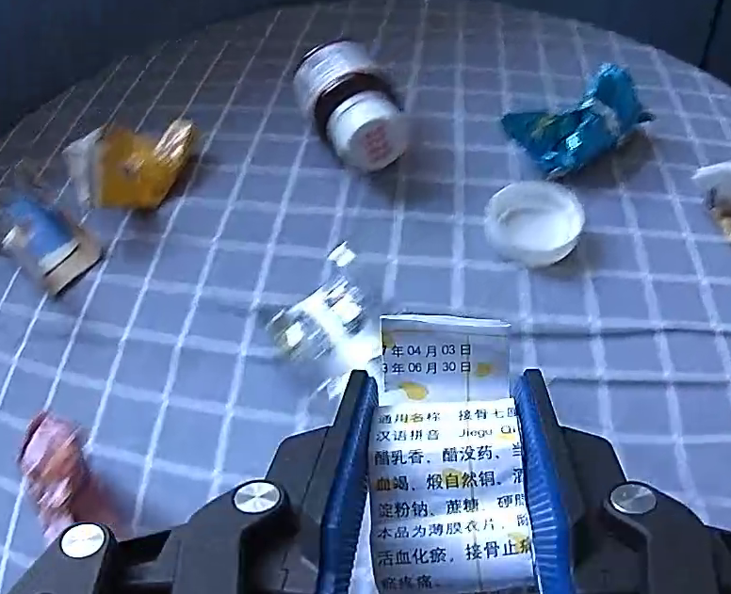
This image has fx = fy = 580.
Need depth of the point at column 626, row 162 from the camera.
The point at column 626, row 162 sits about 270 mm away.
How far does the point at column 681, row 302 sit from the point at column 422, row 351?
I get 153 mm.
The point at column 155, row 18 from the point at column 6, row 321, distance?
251 mm or so.
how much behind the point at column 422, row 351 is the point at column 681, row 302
97 mm farther.
